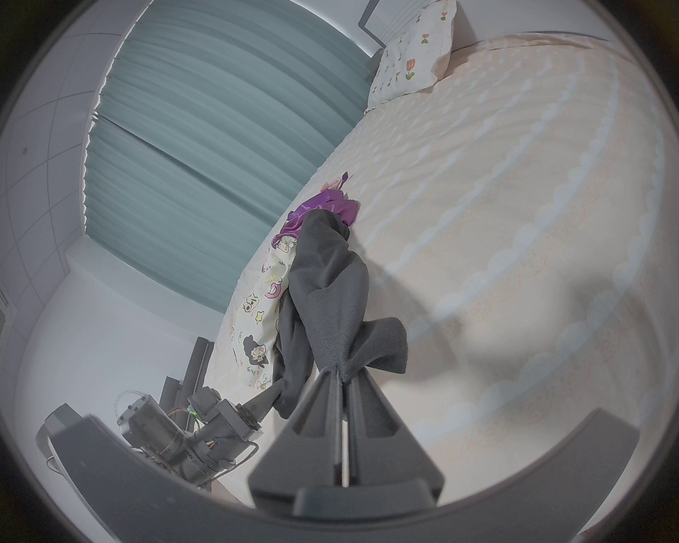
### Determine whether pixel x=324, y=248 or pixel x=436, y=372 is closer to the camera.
Comparing how far pixel x=324, y=248 and pixel x=436, y=372 are from the camera, the nearer is pixel x=436, y=372.

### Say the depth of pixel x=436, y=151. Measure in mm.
The camera is separated from pixel x=436, y=151 by 231 mm.

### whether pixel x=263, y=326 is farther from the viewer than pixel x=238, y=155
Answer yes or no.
No

